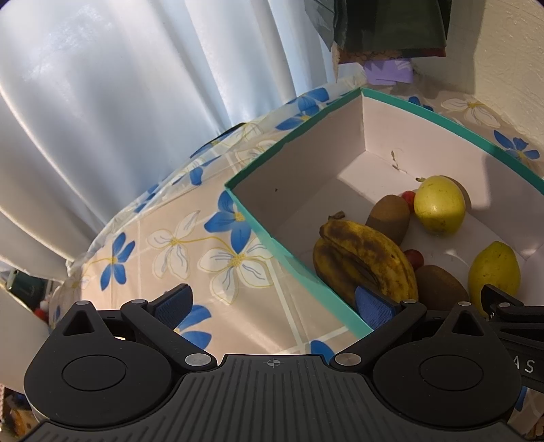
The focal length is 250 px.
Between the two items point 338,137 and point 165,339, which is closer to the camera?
point 165,339

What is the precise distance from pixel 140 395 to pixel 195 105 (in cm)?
49.0

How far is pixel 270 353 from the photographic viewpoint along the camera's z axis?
24.1 cm

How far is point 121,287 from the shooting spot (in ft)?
1.154

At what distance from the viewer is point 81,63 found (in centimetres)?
26.0

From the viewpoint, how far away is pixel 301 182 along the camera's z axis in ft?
0.989

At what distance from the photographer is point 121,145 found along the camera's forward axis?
0.407m

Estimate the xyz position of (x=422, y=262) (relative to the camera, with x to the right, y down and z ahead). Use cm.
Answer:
(15.3, 3.9, 22.5)

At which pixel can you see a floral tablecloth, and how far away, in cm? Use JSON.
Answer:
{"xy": [177, 245], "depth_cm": 36.1}

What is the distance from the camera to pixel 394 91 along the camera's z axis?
0.410m

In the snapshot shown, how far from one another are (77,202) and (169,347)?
0.516 meters

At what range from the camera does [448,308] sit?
180 millimetres

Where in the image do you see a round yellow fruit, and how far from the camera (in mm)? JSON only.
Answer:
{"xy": [438, 203], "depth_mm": 216}

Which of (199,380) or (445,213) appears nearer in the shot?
(199,380)

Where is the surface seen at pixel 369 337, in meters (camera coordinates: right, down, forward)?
(0.031, 0.036, 0.071)

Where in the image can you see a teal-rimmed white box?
[258, 231]

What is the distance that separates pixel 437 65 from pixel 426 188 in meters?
0.376

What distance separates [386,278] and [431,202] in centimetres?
10.1

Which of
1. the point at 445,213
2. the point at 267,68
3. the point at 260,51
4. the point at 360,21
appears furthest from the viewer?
the point at 267,68

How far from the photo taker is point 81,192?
1.293 feet

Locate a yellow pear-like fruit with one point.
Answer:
(494,268)
